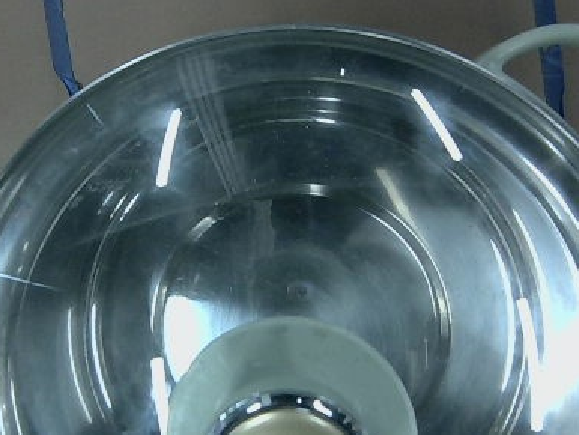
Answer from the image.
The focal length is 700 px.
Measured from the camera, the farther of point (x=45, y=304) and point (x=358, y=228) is point (x=358, y=228).
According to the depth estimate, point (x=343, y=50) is 21.8 centimetres from the camera.
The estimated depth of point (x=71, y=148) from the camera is 22.7 centimetres.
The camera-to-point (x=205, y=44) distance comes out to 21.5 centimetres.
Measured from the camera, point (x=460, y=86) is 21.8 centimetres away.
